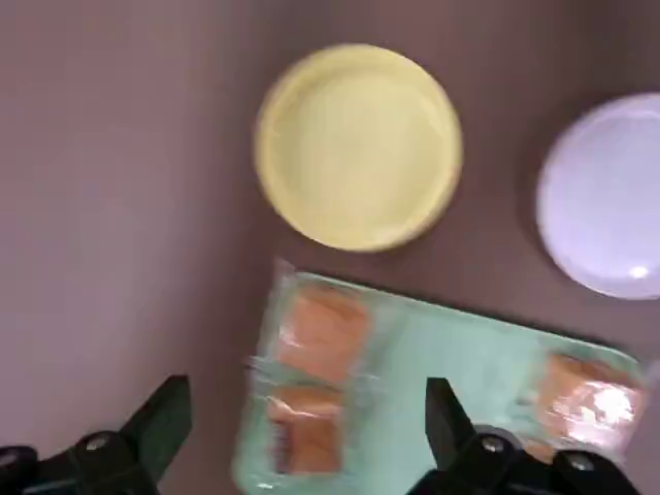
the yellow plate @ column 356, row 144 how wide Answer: I'd put it at 19.8 cm.
